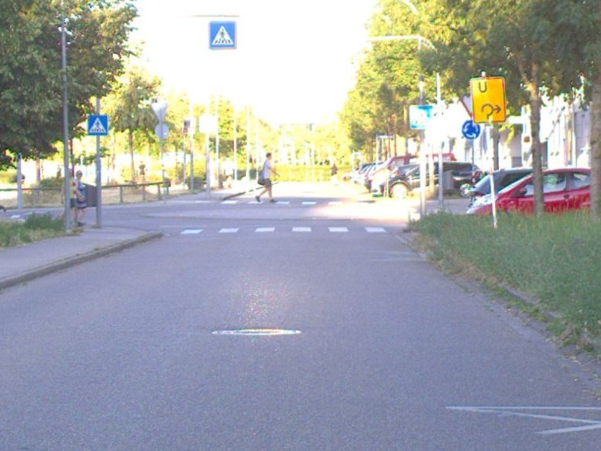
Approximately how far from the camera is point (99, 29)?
63.2 metres

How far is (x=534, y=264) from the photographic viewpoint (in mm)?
28908

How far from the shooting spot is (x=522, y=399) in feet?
54.6

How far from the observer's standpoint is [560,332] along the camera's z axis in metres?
23.4

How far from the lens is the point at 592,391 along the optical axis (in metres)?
17.3
